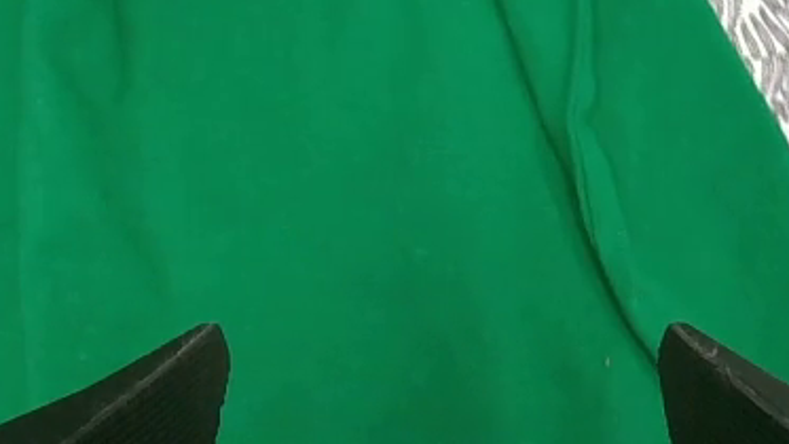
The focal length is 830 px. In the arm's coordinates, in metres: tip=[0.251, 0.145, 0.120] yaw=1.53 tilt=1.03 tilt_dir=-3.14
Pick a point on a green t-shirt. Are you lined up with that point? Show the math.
Green t-shirt: at (305, 37)
Going straight down, the gripper lands at: (474, 355)
Error right in the image ≈ -0.054 m
Error up in the image ≈ 0.102 m
Image right, in the arm's axes = (cos(yaw), sin(yaw)) = (cos(1.53), sin(1.53)) = (0.041, 0.999)
Image up, in the arm's axes = (-sin(yaw), cos(yaw)) = (-0.999, 0.041)
Move = error right × image right + error up × image up = -0.054 × (0.041, 0.999) + 0.102 × (-0.999, 0.041) = (-0.104, -0.050) m
New position = tip + move = (0.251, 0.145) + (-0.104, -0.050) = (0.147, 0.095) m
Distance to move = √((-0.104)² + (-0.050)²) = 0.115 m
Lined up (within 0.02 m)? 0.115 ≥ 0.02, so no
